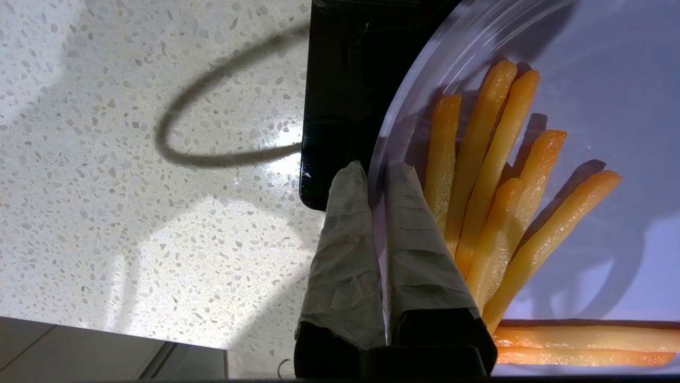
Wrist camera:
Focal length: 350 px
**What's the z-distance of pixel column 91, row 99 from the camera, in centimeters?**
From the viewpoint of this photo, pixel column 91, row 99 is 14.9 cm away.

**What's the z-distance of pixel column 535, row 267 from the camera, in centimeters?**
From the viewpoint of this photo, pixel column 535, row 267 is 14.0 cm away.

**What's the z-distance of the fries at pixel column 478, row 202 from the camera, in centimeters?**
From the viewpoint of this photo, the fries at pixel column 478, row 202 is 13.4 cm away.

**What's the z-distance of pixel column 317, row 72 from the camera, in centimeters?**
From the viewpoint of this photo, pixel column 317, row 72 is 13.3 cm away.

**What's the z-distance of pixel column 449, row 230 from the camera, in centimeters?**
From the viewpoint of this photo, pixel column 449, row 230 is 13.8 cm away.

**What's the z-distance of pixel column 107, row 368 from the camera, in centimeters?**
From the viewpoint of this photo, pixel column 107, row 368 is 78.5 cm away.

